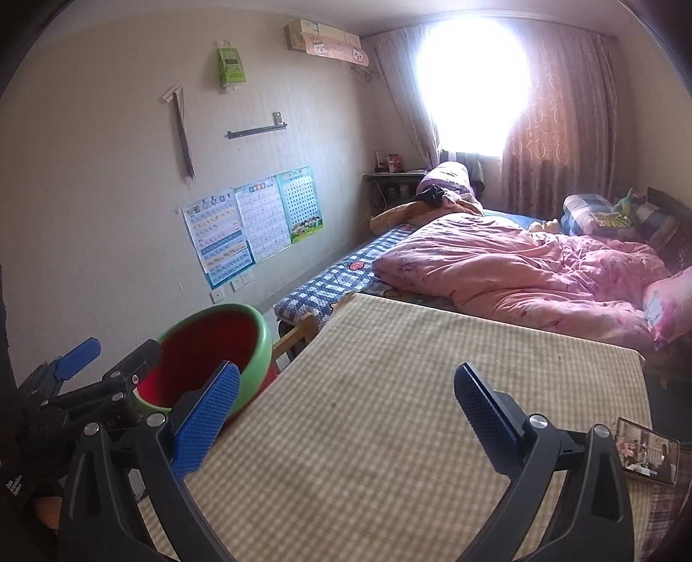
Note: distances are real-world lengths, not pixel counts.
[INFO] spatial distance point (249, 444) to point (353, 274): 1.07 meters
[INFO] point (353, 274) or point (445, 84) farther away: point (445, 84)
[INFO] point (348, 269) depth from viewpoint: 1.34 meters
[INFO] additional distance point (243, 244) beyond point (483, 362): 1.45 meters
